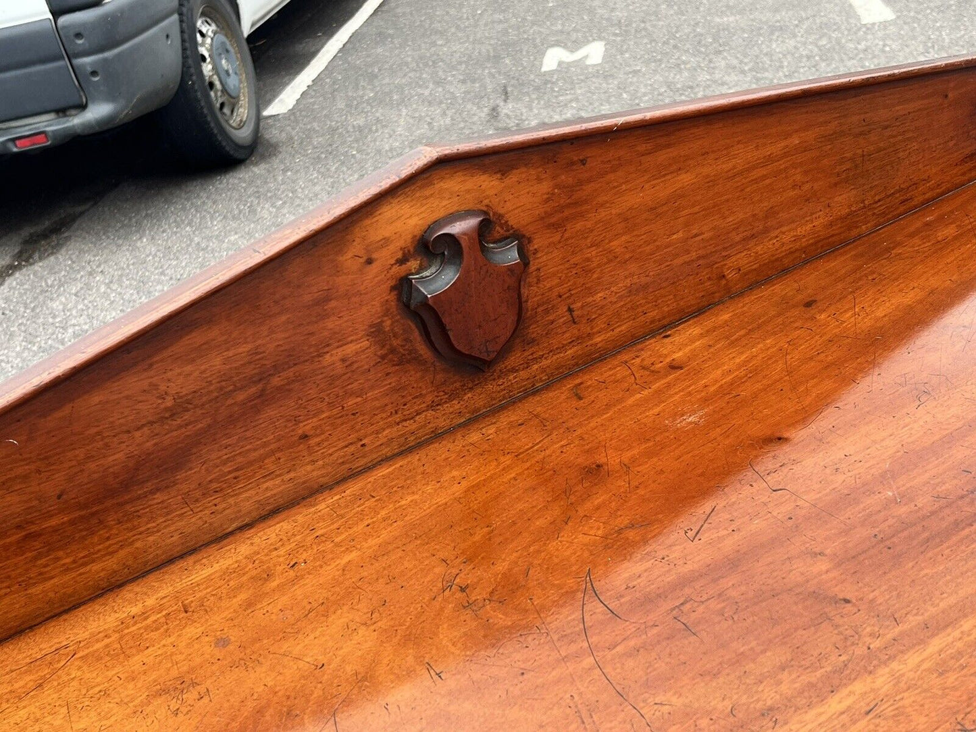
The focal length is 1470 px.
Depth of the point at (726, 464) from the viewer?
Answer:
I'd say 9.7 feet.
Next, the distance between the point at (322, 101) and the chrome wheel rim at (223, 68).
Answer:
The distance is about 2.4 feet.
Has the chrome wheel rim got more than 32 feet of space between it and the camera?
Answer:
No
